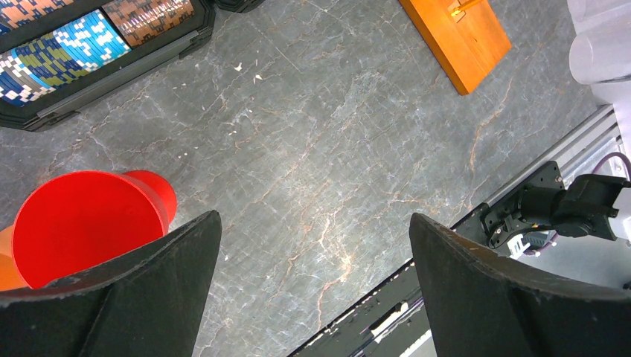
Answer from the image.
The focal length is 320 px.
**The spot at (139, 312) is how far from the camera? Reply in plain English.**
Estimated at 80 mm.

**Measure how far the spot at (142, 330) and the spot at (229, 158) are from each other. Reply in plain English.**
It comes to 312 mm.

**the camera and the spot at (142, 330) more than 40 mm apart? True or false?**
true

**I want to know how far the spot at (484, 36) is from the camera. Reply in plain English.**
I'd say 483 mm.

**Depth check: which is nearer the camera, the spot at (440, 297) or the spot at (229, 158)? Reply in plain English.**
the spot at (440, 297)

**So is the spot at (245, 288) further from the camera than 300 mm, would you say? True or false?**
true

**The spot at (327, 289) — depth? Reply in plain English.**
That's 440 mm.

